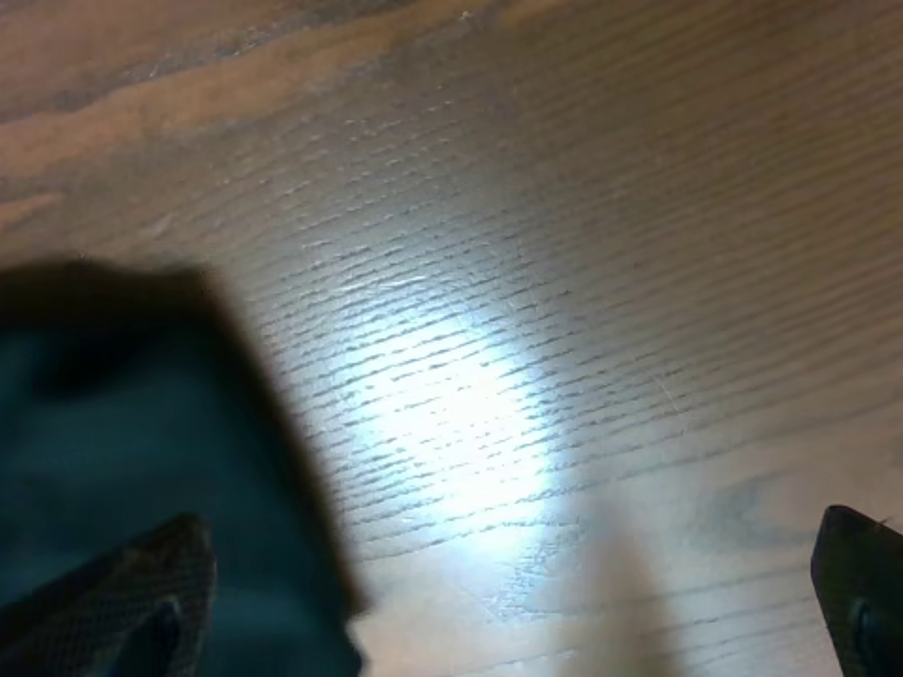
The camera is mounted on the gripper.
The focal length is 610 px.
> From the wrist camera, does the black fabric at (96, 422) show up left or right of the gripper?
left
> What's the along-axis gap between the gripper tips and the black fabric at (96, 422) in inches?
4.0 in
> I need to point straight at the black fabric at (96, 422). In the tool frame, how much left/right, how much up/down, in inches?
left: 5.5 in, then down: 1.6 in
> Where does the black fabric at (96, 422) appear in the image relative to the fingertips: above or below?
above
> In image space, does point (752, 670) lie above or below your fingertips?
below
